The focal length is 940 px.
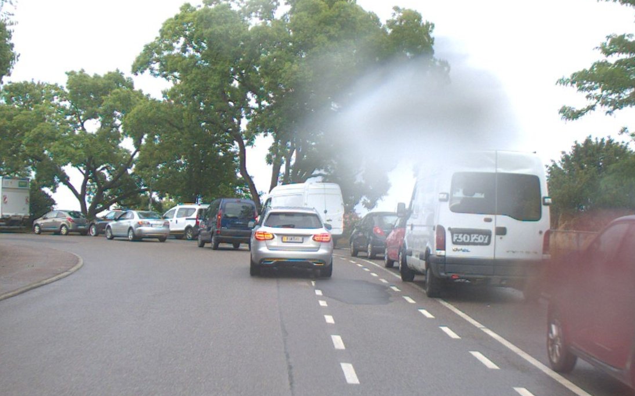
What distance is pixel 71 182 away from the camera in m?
65.9

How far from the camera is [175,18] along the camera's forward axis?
4996cm

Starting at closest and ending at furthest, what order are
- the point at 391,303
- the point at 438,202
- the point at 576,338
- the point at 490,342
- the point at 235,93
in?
the point at 576,338 → the point at 490,342 → the point at 391,303 → the point at 438,202 → the point at 235,93

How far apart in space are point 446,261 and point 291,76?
28136 mm

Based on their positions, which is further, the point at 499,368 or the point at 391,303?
the point at 391,303

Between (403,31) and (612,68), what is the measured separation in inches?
1203

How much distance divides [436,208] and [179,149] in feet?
135

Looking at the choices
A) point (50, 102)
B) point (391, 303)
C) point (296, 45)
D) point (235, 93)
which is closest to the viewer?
point (391, 303)

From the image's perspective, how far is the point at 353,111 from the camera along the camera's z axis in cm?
5192

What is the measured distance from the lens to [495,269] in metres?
15.6

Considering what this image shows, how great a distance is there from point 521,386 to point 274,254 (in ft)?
36.4

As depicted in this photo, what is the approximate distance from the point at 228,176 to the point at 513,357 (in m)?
48.3

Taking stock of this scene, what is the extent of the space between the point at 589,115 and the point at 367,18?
2616cm

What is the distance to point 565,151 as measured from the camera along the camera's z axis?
4289 centimetres

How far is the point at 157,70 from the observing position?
53.6 m

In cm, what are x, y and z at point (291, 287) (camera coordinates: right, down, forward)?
(-47, 154, 1688)

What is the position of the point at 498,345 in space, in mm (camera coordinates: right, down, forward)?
(2059, 1610, 10721)

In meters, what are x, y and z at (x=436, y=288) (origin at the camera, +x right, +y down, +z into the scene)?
(2.04, 1.47, 16.10)

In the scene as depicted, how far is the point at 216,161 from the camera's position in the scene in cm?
5556

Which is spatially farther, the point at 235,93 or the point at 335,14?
the point at 235,93

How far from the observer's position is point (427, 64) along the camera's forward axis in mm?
47273

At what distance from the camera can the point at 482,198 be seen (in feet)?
61.4

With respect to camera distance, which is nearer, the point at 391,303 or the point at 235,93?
the point at 391,303
